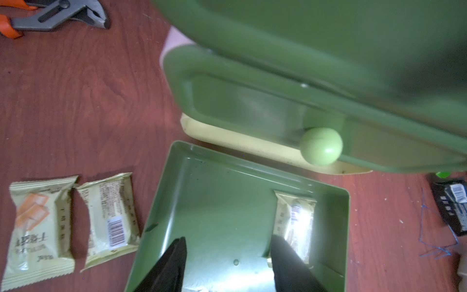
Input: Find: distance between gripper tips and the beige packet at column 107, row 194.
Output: 148 mm
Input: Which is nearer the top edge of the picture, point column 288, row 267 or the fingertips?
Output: The fingertips
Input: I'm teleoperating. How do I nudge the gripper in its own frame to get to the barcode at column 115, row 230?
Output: Left by 116 mm, down by 56 mm, forward by 49 mm
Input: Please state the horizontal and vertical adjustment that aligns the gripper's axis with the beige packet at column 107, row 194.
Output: Left by 128 mm, down by 29 mm
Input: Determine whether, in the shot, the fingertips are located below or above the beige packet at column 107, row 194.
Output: Below
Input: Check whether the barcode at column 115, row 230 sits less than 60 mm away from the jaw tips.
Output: No
